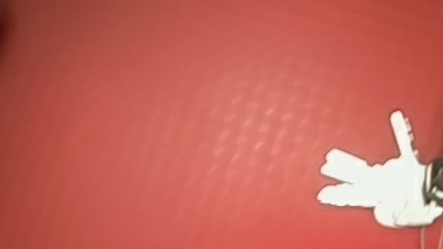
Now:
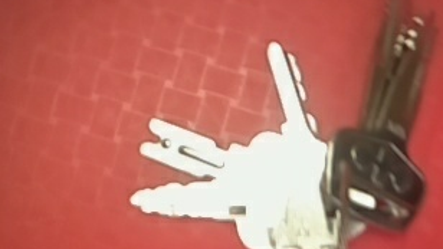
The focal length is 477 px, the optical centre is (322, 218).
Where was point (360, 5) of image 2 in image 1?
[441, 90]
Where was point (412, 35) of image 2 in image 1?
out of view
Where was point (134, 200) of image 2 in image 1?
[318, 196]
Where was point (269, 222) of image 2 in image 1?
[393, 208]
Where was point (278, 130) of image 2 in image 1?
[398, 158]
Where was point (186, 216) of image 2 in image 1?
[347, 205]
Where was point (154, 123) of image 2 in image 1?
[331, 153]
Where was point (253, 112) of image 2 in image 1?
[385, 148]
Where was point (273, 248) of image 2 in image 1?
[395, 222]
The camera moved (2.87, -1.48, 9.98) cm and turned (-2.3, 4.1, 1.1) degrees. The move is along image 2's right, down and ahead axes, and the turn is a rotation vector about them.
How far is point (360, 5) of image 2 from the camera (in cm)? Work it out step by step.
In image 1: (441, 90)
Lens distortion: small
Without the rotation = (441, 90) rotated by (2.3, -4.1, -1.1) degrees = (404, 69)
Shift in y = 69 - 5 = 64 px
Pixels from centre = 69 - 218 = -149 px
Depth = (focal length · move down - pixels from centre · move ahead) / shift = (477 · (-1.48) - (-149) · 9.98) / 64 = (-705.96 - (-1487.02)) / 64 = 781.06 / 64 = 12.2 cm
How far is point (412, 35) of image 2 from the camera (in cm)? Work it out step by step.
In image 1: out of view, so can't triangulate
Depth by eye ≈ 11.5 cm
